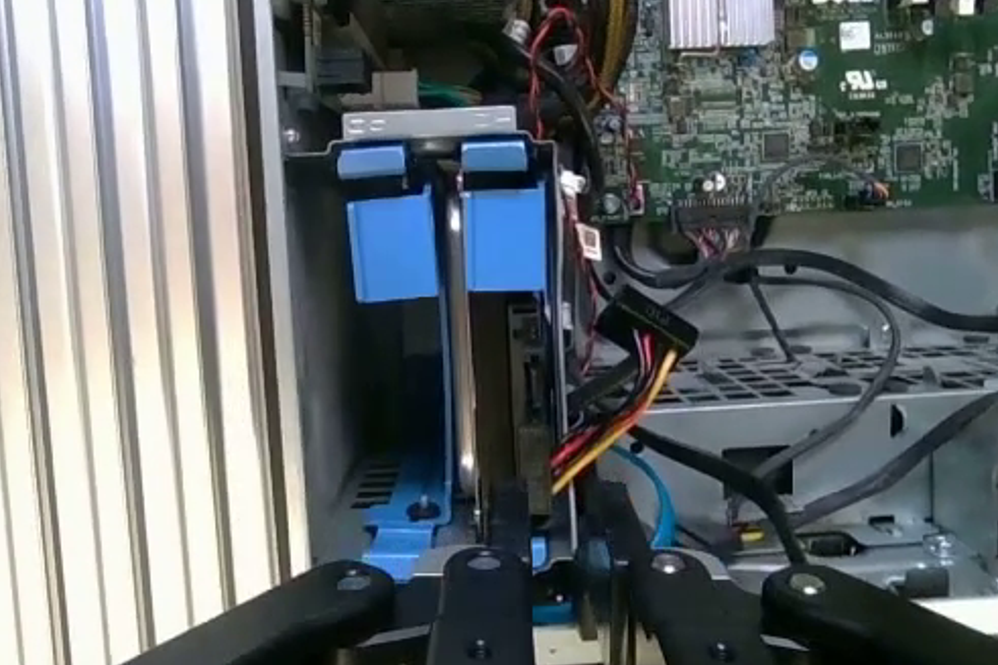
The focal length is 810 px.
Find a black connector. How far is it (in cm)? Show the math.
Location: (633, 314)
Opposite edges: (607, 306), (688, 353)
Size in the image = √((688 − 607)² + (353 − 306)²) = 94 px
True size ≈ 2.3 cm
Distance = focal length × true size ÷ size in the image = 810 × 2.3 ÷ 94 = 19.8 cm
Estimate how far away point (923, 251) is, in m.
0.358
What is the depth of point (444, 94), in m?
0.270
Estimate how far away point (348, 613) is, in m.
0.100
